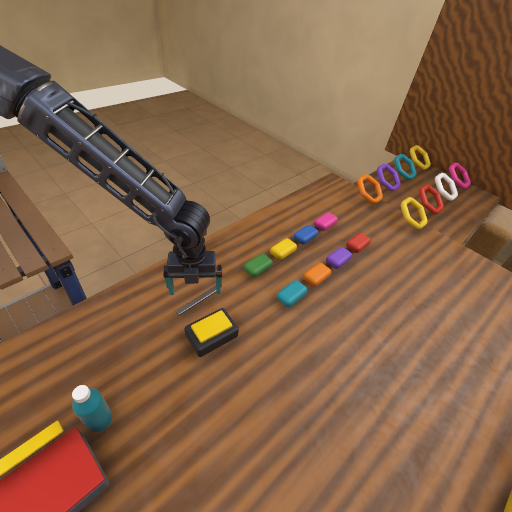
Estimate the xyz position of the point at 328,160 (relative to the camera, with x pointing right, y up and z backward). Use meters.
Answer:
(0.718, 0.945, -3.211)

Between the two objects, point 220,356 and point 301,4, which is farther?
point 301,4

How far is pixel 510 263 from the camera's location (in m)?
1.947

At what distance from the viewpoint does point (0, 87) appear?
50.8 centimetres

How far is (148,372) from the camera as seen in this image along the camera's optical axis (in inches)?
33.21

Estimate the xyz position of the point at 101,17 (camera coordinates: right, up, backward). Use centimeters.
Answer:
(-176.0, 271.7, -369.5)

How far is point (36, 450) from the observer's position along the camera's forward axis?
0.635 meters

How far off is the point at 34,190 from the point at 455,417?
9.782ft

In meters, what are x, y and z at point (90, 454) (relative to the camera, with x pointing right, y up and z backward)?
(-0.335, -0.402, -0.656)

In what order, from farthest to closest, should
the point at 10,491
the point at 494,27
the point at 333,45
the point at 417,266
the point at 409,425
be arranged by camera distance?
the point at 333,45 → the point at 494,27 → the point at 417,266 → the point at 409,425 → the point at 10,491

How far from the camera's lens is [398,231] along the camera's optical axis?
1363mm

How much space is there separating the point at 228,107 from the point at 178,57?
3.432 ft

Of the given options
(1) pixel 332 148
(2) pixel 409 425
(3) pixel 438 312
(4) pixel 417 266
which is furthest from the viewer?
(1) pixel 332 148

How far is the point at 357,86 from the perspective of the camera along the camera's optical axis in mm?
2675

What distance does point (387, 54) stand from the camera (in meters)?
2.408

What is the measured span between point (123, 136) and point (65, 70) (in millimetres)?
1340

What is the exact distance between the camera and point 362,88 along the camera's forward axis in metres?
2.653

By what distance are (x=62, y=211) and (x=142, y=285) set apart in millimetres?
1793

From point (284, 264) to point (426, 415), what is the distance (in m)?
0.605

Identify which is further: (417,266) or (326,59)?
(326,59)

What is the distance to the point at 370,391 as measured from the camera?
2.840 ft

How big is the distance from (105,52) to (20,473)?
4.585 metres

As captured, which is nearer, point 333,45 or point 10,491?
point 10,491
